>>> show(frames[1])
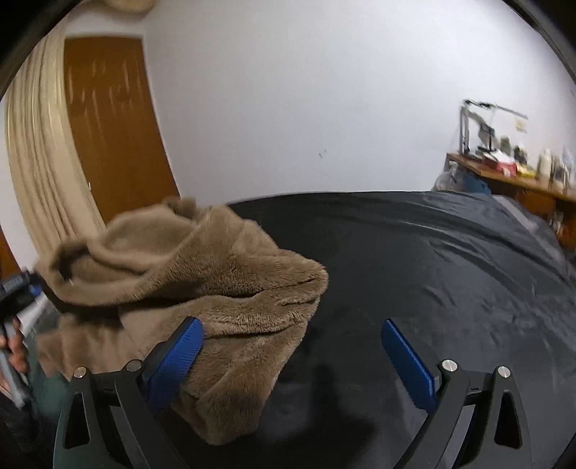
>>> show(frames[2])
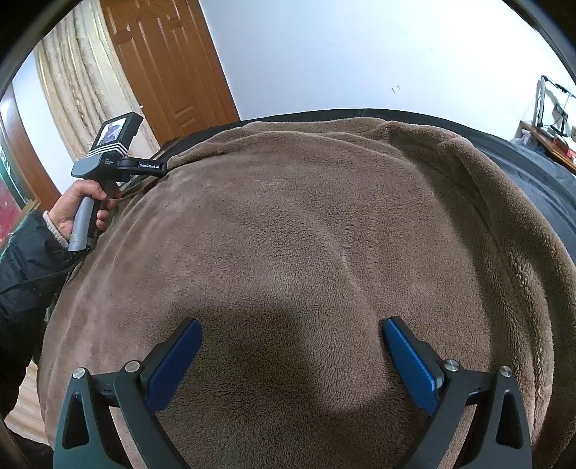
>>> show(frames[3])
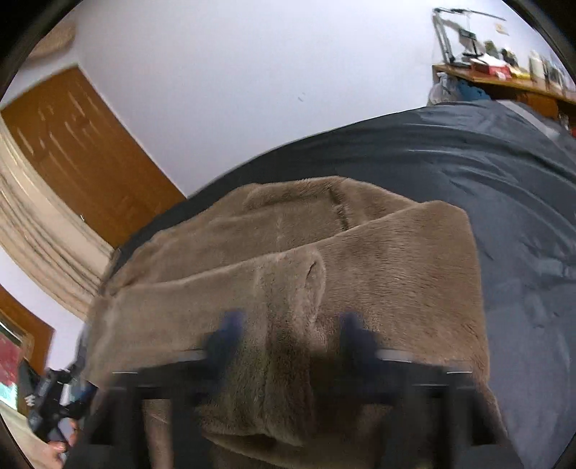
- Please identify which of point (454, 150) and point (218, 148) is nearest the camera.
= point (454, 150)
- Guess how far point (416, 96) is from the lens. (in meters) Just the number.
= 1.011
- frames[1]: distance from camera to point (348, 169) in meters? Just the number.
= 1.377
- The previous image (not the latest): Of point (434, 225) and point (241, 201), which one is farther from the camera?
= point (241, 201)
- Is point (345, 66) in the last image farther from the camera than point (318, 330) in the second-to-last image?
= yes
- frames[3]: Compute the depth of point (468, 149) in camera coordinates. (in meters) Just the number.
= 0.181
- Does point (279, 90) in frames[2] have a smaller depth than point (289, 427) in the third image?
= no
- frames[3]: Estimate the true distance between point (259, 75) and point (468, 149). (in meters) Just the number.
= 1.330
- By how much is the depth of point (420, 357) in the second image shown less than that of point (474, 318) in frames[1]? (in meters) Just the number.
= 0.078
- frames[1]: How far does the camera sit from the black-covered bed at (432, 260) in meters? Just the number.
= 0.214
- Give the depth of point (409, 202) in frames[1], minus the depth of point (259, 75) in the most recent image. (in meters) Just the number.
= -0.700
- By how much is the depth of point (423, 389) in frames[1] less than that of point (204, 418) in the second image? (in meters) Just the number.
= 0.020
